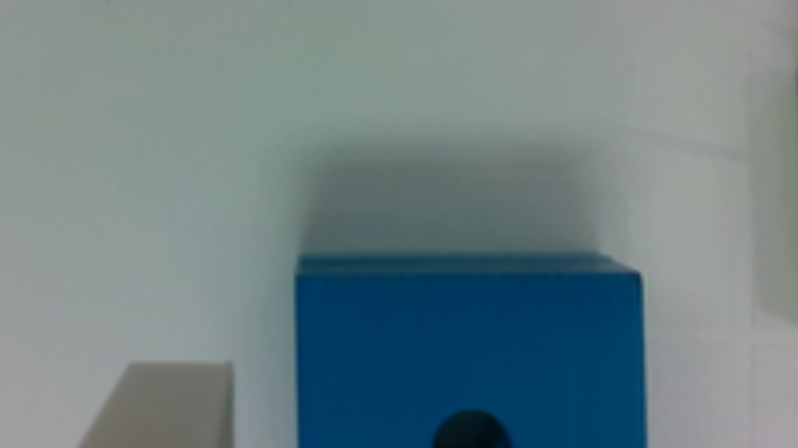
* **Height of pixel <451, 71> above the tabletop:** 0.0 centimeters
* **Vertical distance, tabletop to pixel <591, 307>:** 2.7 centimeters
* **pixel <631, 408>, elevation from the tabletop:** 2.7 centimeters
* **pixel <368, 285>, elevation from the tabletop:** 2.6 centimeters
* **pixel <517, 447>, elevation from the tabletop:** 2.7 centimeters
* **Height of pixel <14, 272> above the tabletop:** 0.0 centimeters
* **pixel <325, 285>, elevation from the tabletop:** 2.6 centimeters
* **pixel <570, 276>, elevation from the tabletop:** 2.7 centimeters
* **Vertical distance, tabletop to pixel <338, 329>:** 2.6 centimeters
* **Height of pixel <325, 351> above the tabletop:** 2.6 centimeters
